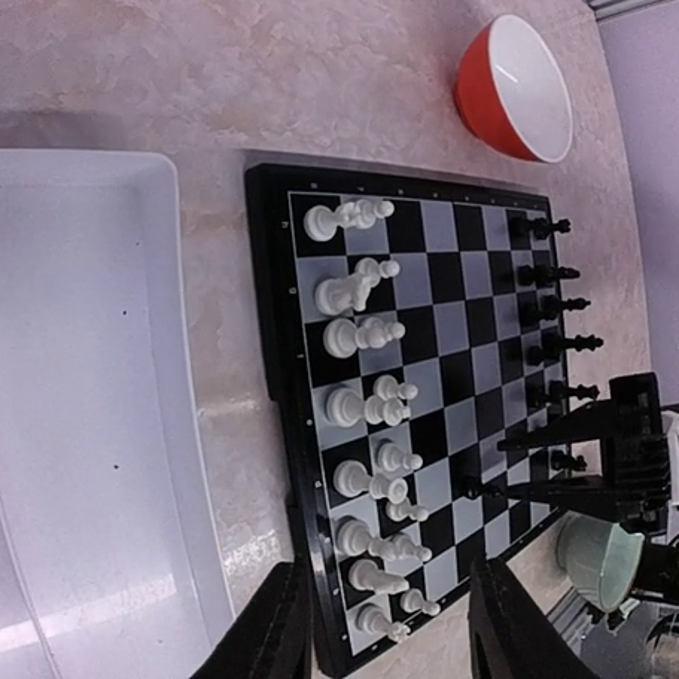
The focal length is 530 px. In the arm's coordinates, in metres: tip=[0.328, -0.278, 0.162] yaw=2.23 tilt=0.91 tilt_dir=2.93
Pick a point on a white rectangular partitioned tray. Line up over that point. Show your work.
White rectangular partitioned tray: pixel (61, 559)
Spot straight below the gripper: (137, 468)
Offset right in the picture ≈ -0.038 m
Offset up in the picture ≈ -0.036 m
Picture right, in the arm's axes = (cos(yaw), sin(yaw)) = (cos(2.23), sin(2.23)) = (-0.612, 0.790)
Picture up, in the arm's axes = (-sin(yaw), cos(yaw)) = (-0.790, -0.612)
Move = offset right × picture right + offset up × picture up = -0.038 × (-0.612, 0.790) + (-0.036) × (-0.790, -0.612) = (0.052, -0.008) m
Target = tip + move = (0.328, -0.278) + (0.052, -0.008) = (0.380, -0.286) m
Distance to move = √(0.052² + (-0.008)²) = 0.053 m
Already lined up (within 0.02 m)? 0.053 ≥ 0.02, so no
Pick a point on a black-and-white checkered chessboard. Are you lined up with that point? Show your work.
Black-and-white checkered chessboard: pixel (456, 295)
Spot straight below the gripper: (137, 468)
Offset right in the picture ≈ 0.195 m
Offset up in the picture ≈ 0.085 m
Picture right, in the arm's axes = (cos(yaw), sin(yaw)) = (cos(2.23), sin(2.23)) = (-0.612, 0.790)
Picture up, in the arm's axes = (-sin(yaw), cos(yaw)) = (-0.790, -0.612)
Move = offset right × picture right + offset up × picture up = 0.195 × (-0.612, 0.790) + 0.085 × (-0.790, -0.612) = (-0.186, 0.102) m
Target = tip + move = (0.328, -0.278) + (-0.186, 0.102) = (0.142, -0.176) m
Distance to move = √((-0.186)² + 0.102²) = 0.212 m
Lined up (within 0.02 m)? 0.212 ≥ 0.02, so no
